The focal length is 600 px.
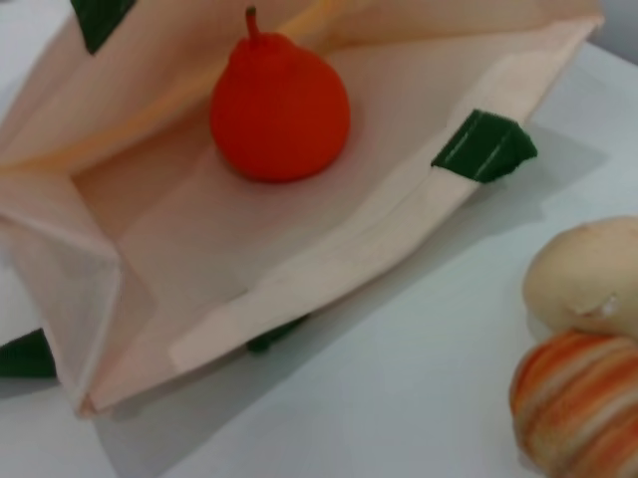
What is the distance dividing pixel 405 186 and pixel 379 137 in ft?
0.151

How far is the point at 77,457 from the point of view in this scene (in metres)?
0.260

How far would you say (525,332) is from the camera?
27.4cm

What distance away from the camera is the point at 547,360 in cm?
22.9

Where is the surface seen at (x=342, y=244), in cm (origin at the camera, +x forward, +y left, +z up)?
(31.5, -0.9, -0.2)

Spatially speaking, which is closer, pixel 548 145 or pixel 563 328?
pixel 563 328

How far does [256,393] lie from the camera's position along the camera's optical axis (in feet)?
0.886

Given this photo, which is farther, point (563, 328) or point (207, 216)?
point (207, 216)

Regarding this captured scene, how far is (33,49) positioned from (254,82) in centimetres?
36.6

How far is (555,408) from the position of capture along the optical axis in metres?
0.216

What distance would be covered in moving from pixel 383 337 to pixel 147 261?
0.446 feet

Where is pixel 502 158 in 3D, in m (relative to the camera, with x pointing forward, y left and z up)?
(0.309, -0.090, 0.042)

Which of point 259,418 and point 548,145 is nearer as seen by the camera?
point 259,418

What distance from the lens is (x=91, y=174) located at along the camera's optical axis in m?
0.381

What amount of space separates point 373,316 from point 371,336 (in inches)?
0.46

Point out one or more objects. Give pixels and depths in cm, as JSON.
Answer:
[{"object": "open white handbag", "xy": [329, 239], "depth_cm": 32.0}, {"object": "orange", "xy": [279, 108], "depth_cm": 33.2}, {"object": "beige ball", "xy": [587, 278], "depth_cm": 24.3}, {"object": "striped roll", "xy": [579, 402], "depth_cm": 21.3}]

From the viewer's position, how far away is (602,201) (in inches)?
12.78

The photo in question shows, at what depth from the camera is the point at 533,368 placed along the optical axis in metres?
0.230
